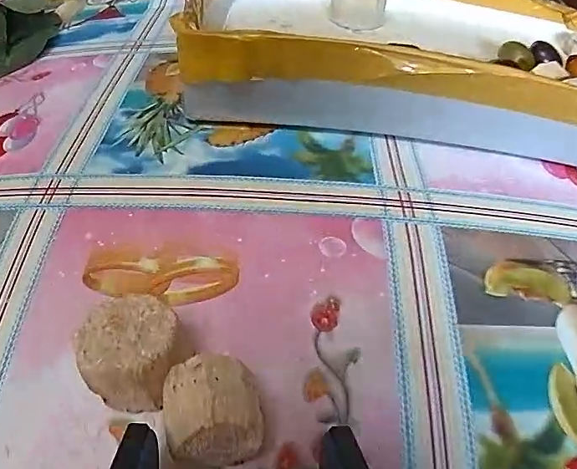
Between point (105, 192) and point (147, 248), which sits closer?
point (147, 248)

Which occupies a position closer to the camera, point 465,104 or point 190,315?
point 190,315

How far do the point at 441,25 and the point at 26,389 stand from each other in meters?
0.340

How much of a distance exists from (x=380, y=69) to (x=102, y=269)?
13.4cm

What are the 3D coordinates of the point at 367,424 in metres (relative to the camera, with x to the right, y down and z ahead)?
(0.023, 0.053, 0.137)

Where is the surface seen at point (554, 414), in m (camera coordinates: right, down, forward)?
(0.086, 0.053, 0.140)

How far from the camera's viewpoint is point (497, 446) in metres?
0.133

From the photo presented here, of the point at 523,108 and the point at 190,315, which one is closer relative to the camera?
the point at 190,315

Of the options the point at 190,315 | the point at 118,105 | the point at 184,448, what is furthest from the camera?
the point at 118,105

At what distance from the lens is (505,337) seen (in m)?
0.160

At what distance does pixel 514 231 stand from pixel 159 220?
0.141 meters

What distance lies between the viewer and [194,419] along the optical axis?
0.374ft

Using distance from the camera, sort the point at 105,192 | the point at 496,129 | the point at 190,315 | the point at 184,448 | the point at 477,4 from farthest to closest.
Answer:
the point at 477,4 > the point at 496,129 > the point at 105,192 > the point at 190,315 > the point at 184,448

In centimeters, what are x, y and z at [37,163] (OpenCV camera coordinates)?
(-11.4, -3.6, 21.5)

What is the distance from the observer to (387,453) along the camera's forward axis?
5.15 inches

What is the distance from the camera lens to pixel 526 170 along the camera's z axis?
228mm

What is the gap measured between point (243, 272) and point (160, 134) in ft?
0.312

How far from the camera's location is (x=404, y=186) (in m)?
0.211

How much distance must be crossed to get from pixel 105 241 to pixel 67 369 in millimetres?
54

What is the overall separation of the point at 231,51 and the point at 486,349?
0.149 metres

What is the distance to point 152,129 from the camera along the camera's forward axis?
0.769 ft

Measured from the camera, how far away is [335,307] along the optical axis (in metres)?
0.166

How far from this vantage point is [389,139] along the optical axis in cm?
23.6
